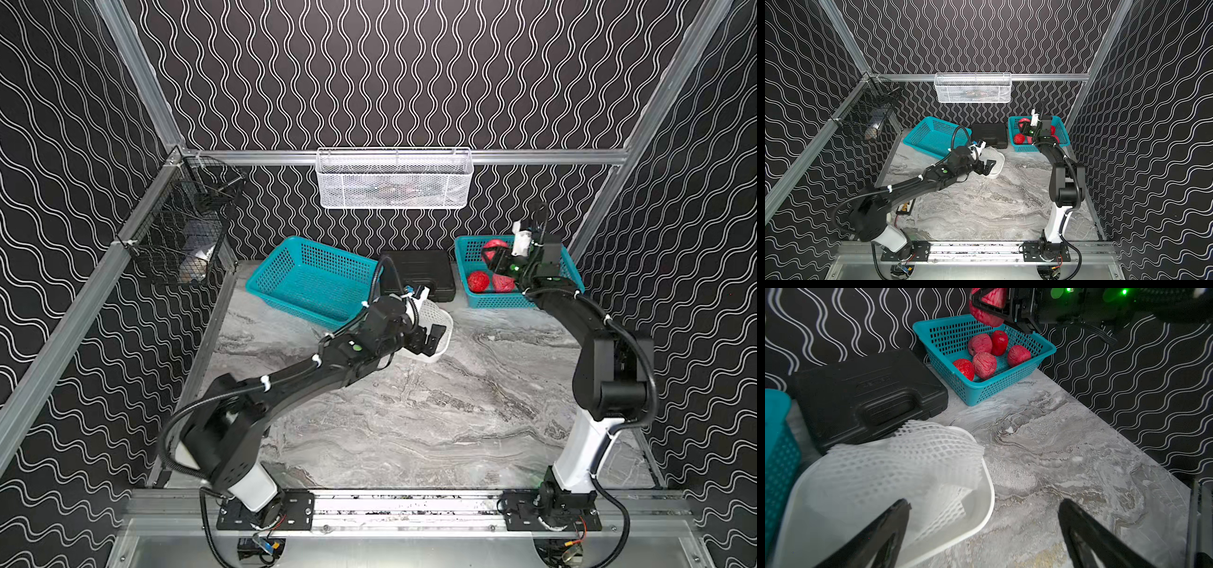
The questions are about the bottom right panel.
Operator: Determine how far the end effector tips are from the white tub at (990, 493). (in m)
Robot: 0.149 meters
